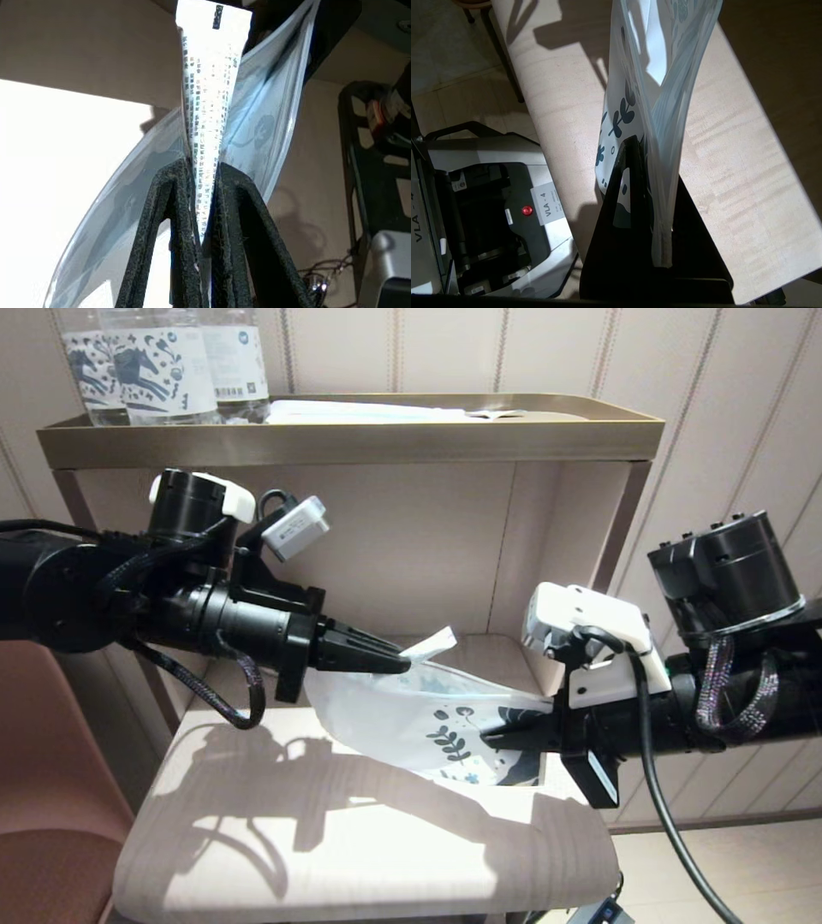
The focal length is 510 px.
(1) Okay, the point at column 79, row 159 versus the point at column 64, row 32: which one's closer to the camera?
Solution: The point at column 79, row 159.
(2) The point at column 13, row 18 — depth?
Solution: Approximately 1.5 m.
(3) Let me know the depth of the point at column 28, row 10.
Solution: Approximately 1.5 m.
